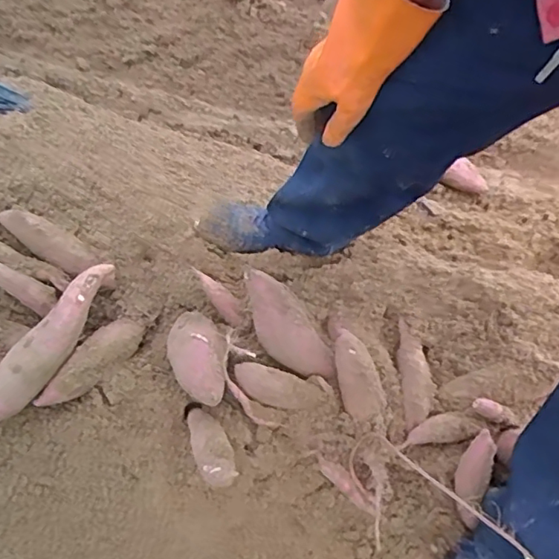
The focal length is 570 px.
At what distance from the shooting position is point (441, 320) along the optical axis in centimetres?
90.0

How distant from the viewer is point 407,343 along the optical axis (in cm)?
88.8

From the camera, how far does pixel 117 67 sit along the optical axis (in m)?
1.363

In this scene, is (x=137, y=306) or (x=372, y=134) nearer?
(x=372, y=134)

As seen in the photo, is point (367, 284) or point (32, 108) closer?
point (367, 284)

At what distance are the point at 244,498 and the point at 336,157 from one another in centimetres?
47.0

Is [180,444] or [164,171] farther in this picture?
[164,171]

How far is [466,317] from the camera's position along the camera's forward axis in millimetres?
900

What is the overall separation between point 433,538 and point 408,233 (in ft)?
1.749

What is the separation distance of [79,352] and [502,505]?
596 mm

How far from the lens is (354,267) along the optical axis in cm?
95.4

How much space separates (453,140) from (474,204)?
0.567 metres

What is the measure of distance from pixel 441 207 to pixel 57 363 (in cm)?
77.6

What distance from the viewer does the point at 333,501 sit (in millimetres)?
800

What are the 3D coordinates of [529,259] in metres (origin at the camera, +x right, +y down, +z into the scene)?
(0.464, -0.038, 1.102)

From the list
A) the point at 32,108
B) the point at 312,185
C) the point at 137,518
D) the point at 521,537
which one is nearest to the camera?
the point at 521,537

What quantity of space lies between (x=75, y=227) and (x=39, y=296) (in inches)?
5.48

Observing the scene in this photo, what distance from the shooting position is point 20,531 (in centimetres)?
77.7

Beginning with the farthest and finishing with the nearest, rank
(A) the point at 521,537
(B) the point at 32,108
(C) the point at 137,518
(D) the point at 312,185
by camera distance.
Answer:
(B) the point at 32,108, (D) the point at 312,185, (C) the point at 137,518, (A) the point at 521,537

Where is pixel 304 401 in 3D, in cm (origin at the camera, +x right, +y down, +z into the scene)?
(3.5, 17.6, 81.8)

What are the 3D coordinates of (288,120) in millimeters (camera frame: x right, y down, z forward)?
(18, -366, 1315)

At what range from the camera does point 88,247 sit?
0.922 meters

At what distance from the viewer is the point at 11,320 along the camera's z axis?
0.856m
